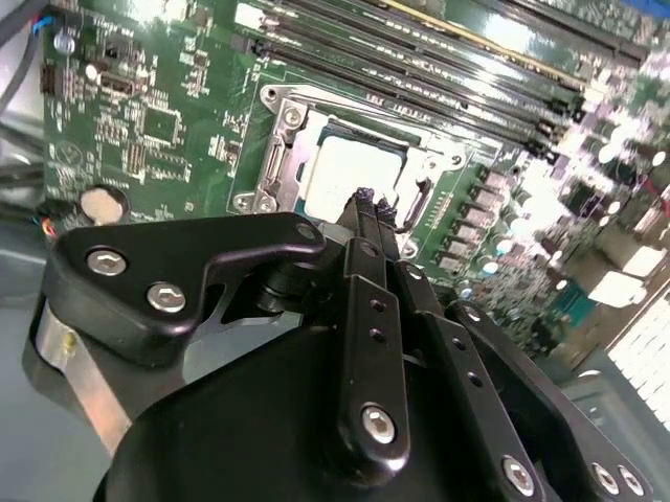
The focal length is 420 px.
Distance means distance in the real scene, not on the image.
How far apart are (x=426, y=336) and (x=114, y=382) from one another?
0.208ft

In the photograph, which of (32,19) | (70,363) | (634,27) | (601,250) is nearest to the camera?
(70,363)

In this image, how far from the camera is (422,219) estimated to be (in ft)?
0.726

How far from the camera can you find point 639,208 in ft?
0.690

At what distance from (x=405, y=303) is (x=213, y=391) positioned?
0.058 m

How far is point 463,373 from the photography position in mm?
82

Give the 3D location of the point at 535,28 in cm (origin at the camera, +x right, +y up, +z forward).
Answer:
(8.5, 9.3, 17.2)

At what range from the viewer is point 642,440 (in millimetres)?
190

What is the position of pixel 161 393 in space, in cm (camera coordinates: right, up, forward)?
(-2.8, -2.4, 6.7)

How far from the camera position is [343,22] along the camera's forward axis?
0.169m

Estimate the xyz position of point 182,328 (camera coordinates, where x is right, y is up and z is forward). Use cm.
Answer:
(-2.5, -1.3, 6.8)

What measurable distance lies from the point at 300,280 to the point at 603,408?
186 millimetres

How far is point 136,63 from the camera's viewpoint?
0.178 metres

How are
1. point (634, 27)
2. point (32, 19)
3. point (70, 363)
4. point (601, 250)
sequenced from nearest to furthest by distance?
point (70, 363) < point (32, 19) < point (634, 27) < point (601, 250)

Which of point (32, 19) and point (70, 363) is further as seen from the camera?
point (32, 19)

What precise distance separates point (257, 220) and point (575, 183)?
182mm

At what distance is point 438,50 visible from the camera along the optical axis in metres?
0.176

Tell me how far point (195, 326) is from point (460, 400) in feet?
0.161

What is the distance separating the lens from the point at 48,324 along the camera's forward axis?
7.3 cm

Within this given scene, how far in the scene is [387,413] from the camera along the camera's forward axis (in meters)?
0.065

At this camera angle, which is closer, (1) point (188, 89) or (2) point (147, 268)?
(2) point (147, 268)

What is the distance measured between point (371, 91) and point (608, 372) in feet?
0.634

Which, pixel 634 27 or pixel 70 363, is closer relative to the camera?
pixel 70 363
